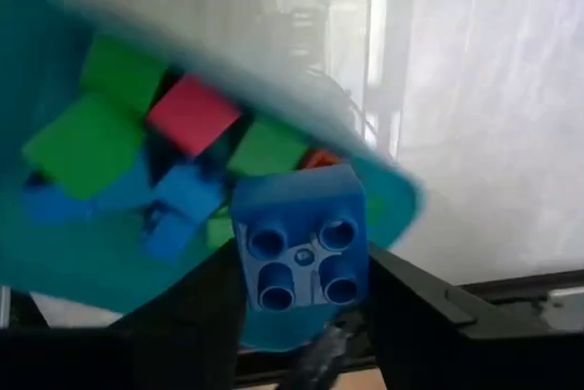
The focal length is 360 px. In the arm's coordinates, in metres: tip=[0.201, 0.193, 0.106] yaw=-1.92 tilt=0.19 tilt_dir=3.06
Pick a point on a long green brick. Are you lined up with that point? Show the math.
Long green brick: at (269, 152)
Spot straight below the gripper: (307, 256)
Gap right in the picture ≈ -0.008 m
Gap up in the picture ≈ 0.000 m
Picture right, in the arm's axes = (cos(yaw), sin(yaw)) = (cos(-1.92), sin(-1.92)) = (-0.342, -0.940)
Picture up, in the arm's axes = (-sin(yaw), cos(yaw)) = (0.940, -0.342)
Move = gap right × picture right + gap up × picture up = -0.008 × (-0.342, -0.940) + 0.000 × (0.940, -0.342) = (0.003, 0.008) m
Goal = tip + move = (0.201, 0.193) + (0.003, 0.008) = (0.204, 0.201) m
Length of the move = √(0.003² + 0.008²) = 0.009 m
Lined up (within 0.02 m)? 0.009 < 0.02, so yes
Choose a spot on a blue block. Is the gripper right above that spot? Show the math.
Blue block: at (299, 209)
Spot straight below the gripper: (307, 256)
Gap right in the picture ≈ -0.005 m
Gap up in the picture ≈ 0.028 m
Picture right, in the arm's axes = (cos(yaw), sin(yaw)) = (cos(-1.92), sin(-1.92)) = (-0.342, -0.940)
Picture up, in the arm's axes = (-sin(yaw), cos(yaw)) = (0.940, -0.342)
Move = gap right × picture right + gap up × picture up = -0.005 × (-0.342, -0.940) + 0.028 × (0.940, -0.342) = (0.028, -0.005) m
Goal = tip + move = (0.201, 0.193) + (0.028, -0.005) = (0.229, 0.188) m
Length of the move = √(0.028² + (-0.005)²) = 0.028 m
Lined up (within 0.02 m)? 0.028 ≥ 0.02, so no
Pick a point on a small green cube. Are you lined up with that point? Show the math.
Small green cube: at (82, 151)
Spot straight below the gripper: (307, 256)
Gap right in the picture ≈ -0.083 m
Gap up in the picture ≈ 0.015 m
Picture right, in the arm's axes = (cos(yaw), sin(yaw)) = (cos(-1.92), sin(-1.92)) = (-0.342, -0.940)
Picture up, in the arm's axes = (-sin(yaw), cos(yaw)) = (0.940, -0.342)
Move = gap right × picture right + gap up × picture up = -0.083 × (-0.342, -0.940) + 0.015 × (0.940, -0.342) = (0.042, 0.073) m
Goal = tip + move = (0.201, 0.193) + (0.042, 0.073) = (0.243, 0.266) m
Length of the move = √(0.042² + 0.073²) = 0.084 m
Lined up (within 0.02 m)? 0.084 ≥ 0.02, so no
